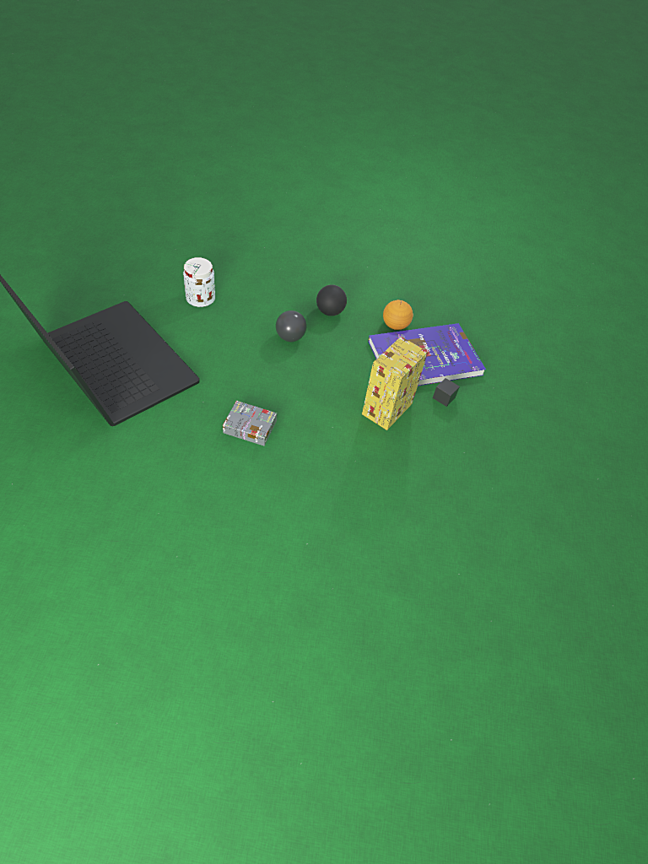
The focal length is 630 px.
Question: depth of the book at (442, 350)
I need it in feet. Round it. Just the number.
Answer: 5

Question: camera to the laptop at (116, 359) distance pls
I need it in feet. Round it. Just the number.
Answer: 4

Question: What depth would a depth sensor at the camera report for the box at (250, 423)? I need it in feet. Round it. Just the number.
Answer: 4

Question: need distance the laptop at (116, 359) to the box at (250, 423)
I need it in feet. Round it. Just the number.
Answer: 1

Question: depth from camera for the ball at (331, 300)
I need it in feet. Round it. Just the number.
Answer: 5

